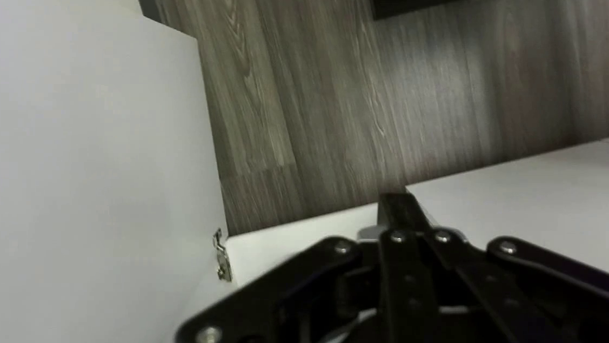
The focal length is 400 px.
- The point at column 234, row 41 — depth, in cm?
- 92.2 cm
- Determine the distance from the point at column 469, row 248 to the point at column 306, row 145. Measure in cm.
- 84.4 cm
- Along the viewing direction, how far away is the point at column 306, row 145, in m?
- 0.959 m
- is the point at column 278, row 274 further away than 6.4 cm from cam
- yes
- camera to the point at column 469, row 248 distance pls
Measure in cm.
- 12.1 cm
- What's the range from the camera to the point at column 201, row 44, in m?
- 0.928 m
